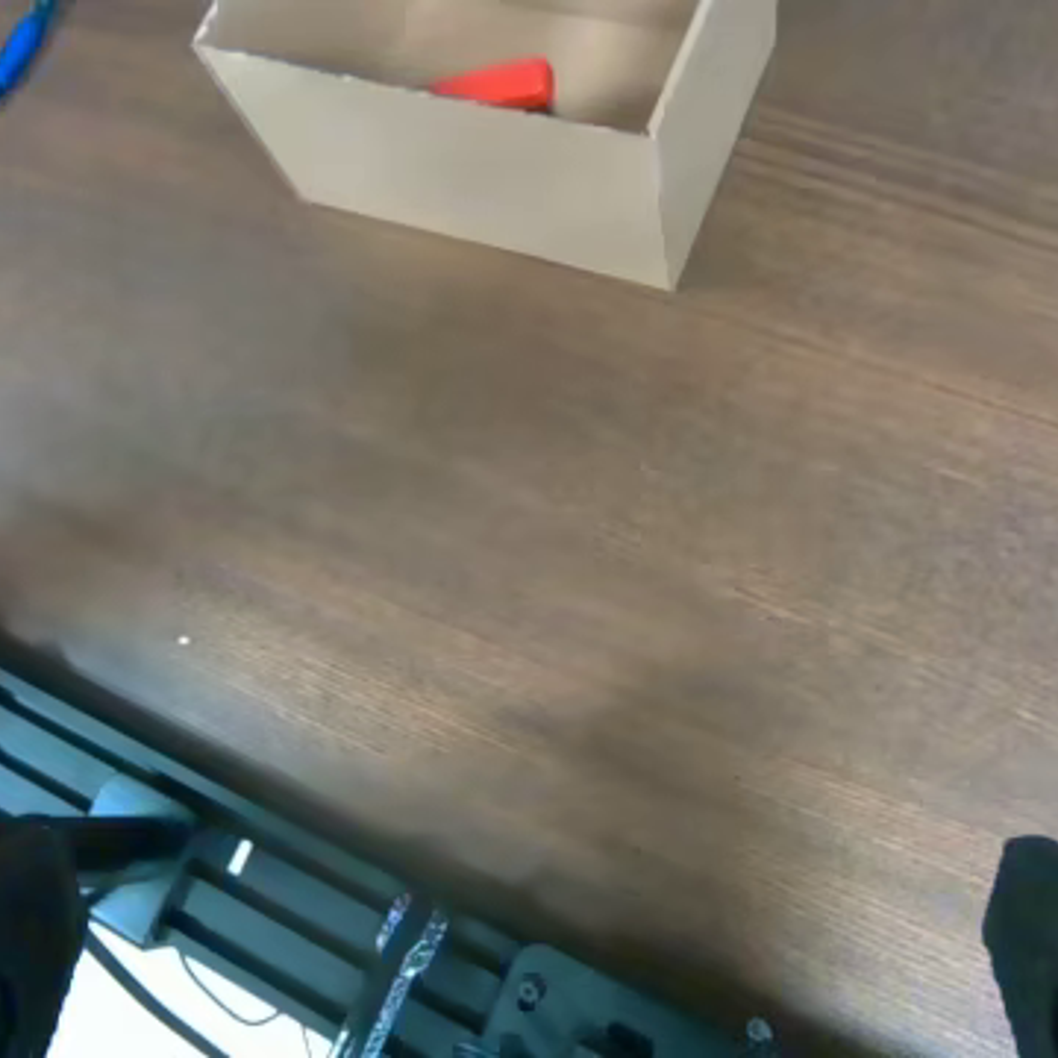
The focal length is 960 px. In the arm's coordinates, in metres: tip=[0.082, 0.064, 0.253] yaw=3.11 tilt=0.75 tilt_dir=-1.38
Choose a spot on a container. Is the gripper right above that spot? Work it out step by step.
Container: at (462, 154)
Spot straight below the gripper: (683, 834)
Gap right in the picture ≈ -0.074 m
Gap up in the picture ≈ 0.253 m
Picture right, in the arm's axes = (cos(yaw), sin(yaw)) = (cos(3.11), sin(3.11)) = (-1.000, 0.032)
Picture up, in the arm's axes = (-sin(yaw), cos(yaw)) = (-0.032, -1.000)
Move = gap right × picture right + gap up × picture up = -0.074 × (-1.000, 0.032) + 0.253 × (-0.032, -1.000) = (0.066, -0.255) m
New position = tip + move = (0.082, 0.064) + (0.066, -0.255) = (0.148, -0.191) m
Length of the move = √(0.066² + (-0.255)²) = 0.263 m
Lined up (within 0.02 m)? 0.263 ≥ 0.02, so no
